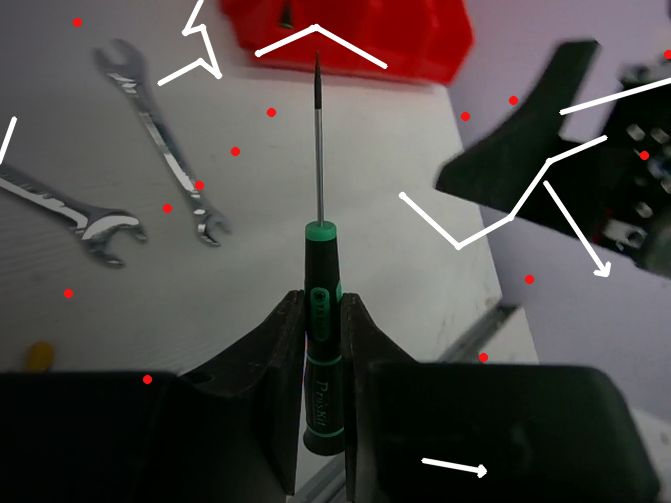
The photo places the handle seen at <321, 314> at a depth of 13.7 cm.
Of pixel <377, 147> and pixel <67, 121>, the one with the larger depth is pixel <377, 147>.
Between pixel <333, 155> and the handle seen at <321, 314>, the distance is 31.6 cm.
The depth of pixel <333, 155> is 42.7 cm.
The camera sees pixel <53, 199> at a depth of 22.9 cm.
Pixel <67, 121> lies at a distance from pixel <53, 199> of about 5.1 cm.
